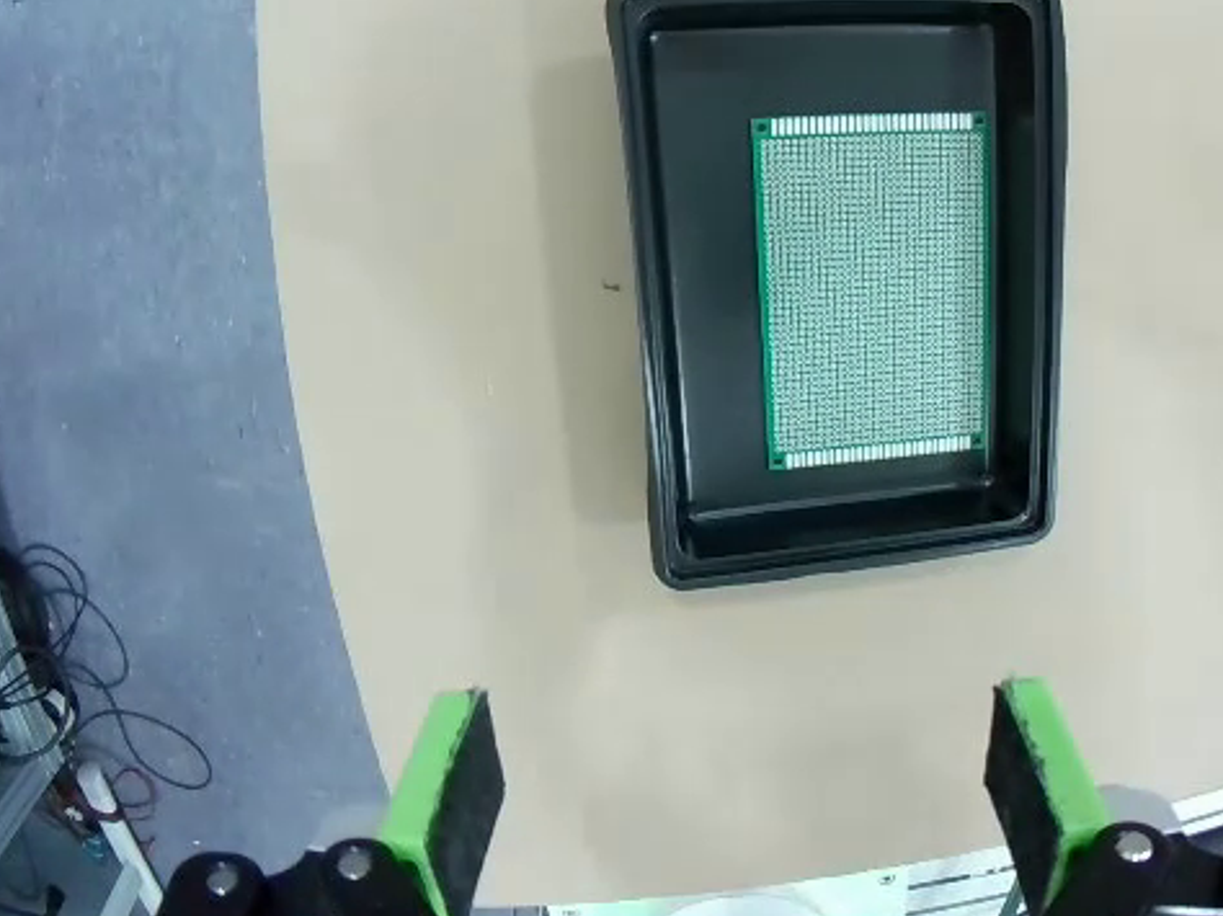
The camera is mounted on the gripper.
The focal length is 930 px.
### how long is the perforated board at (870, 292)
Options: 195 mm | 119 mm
119 mm

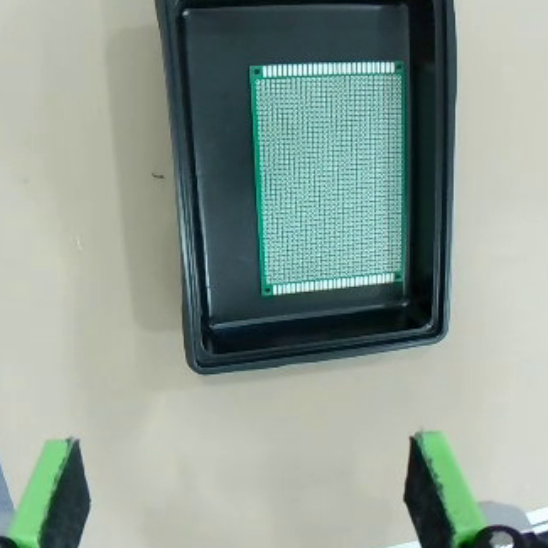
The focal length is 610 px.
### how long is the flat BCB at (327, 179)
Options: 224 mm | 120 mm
120 mm

